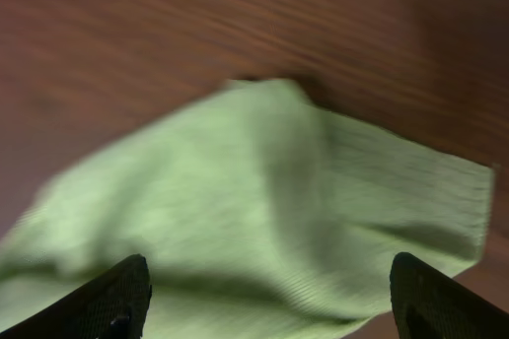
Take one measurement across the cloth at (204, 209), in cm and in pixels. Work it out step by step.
Real size ≈ 28.7 cm
Endpoints: (29, 209), (488, 209)
Size in the image = 488 - 29 = 459 px
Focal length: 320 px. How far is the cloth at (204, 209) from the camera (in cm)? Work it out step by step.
Distance = focal length * real size / size in the image = 320 * 28.7 / 459 = 20.0 cm
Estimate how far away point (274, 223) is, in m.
0.20
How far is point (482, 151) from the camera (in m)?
0.20
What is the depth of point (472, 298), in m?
0.07
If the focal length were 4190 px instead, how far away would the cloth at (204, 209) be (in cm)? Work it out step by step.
Distance = focal length * real size / size in the image = 4190 * 28.7 / 459 = 262.0 cm
